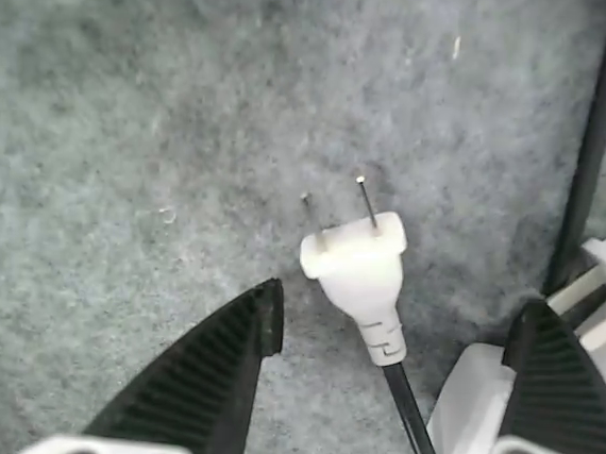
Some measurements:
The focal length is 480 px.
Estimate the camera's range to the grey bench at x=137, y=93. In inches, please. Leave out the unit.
4.1
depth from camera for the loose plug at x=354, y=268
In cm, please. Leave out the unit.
10.6
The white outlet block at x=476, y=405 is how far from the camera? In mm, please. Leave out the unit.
113
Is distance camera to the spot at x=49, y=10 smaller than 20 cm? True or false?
True
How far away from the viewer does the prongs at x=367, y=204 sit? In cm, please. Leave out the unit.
11.2
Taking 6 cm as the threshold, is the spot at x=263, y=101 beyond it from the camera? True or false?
True
